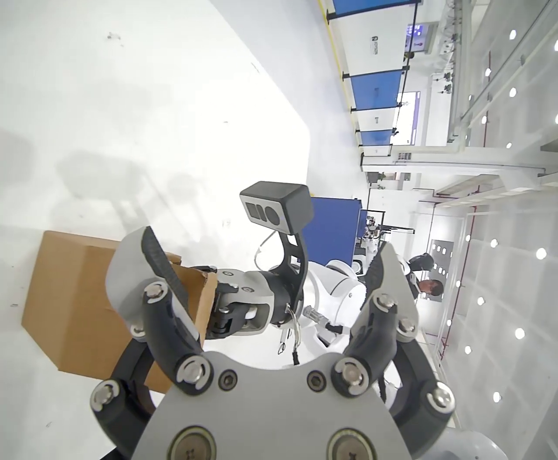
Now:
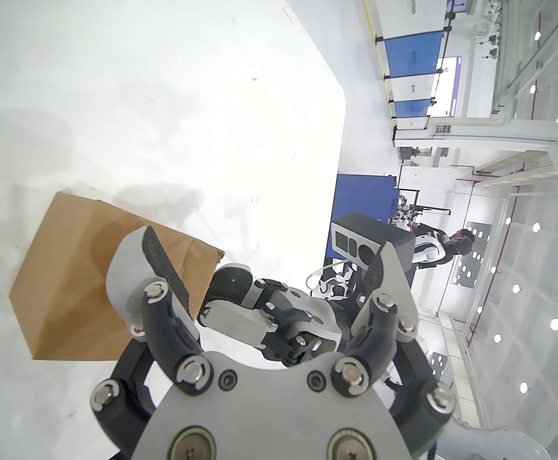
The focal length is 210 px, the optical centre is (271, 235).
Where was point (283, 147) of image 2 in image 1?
[252, 177]
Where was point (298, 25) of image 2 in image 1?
[264, 76]
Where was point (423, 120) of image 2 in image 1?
[387, 148]
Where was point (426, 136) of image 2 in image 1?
[389, 162]
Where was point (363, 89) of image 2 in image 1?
[332, 119]
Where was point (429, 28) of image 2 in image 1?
[390, 67]
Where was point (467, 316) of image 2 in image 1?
[438, 329]
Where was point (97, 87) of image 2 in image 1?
[88, 133]
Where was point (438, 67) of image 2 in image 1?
[399, 101]
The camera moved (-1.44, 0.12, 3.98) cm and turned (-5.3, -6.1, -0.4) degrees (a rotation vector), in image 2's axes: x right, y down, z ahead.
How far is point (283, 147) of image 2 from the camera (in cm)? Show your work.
Same point in image 1: (252, 177)
Lens distortion: small
With the camera's turn undone = (252, 177) rotated by (5.3, 6.1, 0.4) degrees = (275, 156)
Shift in y = 156 - 147 = 9 px, too small to triangulate
Depth by eye ≈ 37.9 cm
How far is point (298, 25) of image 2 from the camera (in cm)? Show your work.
Same point in image 1: (264, 76)
Lens distortion: too large to triangulate
Depth by eye ≈ 33.8 cm
